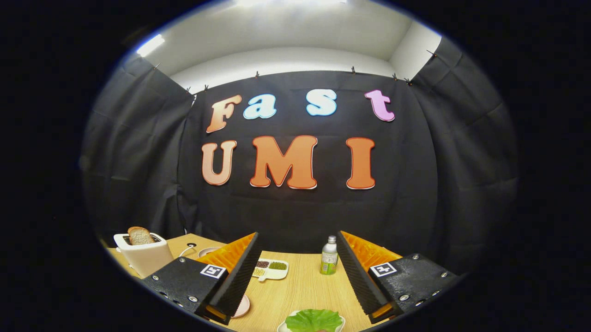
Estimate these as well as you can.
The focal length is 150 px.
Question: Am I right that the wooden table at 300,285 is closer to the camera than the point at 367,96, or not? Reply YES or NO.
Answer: YES

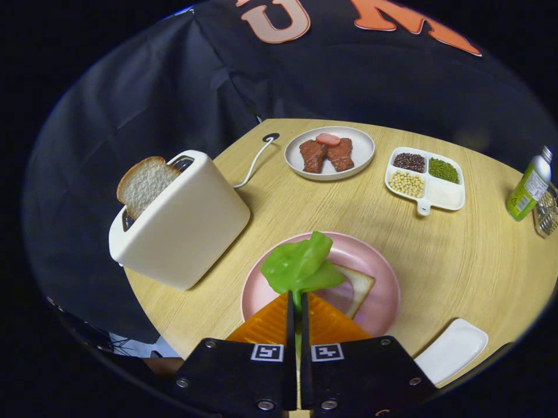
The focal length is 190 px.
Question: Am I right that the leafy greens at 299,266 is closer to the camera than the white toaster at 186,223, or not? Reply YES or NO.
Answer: YES

